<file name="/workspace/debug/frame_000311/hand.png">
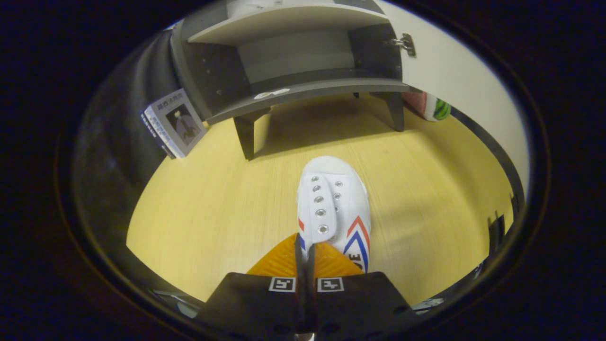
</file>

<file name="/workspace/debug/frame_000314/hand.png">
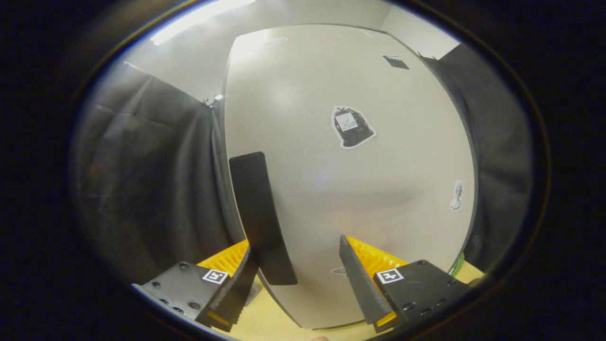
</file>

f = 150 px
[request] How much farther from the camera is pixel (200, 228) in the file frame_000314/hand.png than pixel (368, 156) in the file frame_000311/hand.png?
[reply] 39 centimetres
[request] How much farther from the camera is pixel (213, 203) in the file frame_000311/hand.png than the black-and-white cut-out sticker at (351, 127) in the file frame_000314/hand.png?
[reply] 10 centimetres
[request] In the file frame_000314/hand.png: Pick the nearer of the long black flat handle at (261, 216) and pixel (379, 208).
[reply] the long black flat handle at (261, 216)
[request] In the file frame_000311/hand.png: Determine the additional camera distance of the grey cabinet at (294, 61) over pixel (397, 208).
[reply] around 17 centimetres
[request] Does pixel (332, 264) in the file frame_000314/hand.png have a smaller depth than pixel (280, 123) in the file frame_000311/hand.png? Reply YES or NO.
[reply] YES
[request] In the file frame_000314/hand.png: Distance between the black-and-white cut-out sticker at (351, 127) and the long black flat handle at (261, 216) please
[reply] around 12 centimetres
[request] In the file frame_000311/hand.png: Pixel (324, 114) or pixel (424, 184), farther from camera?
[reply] pixel (324, 114)
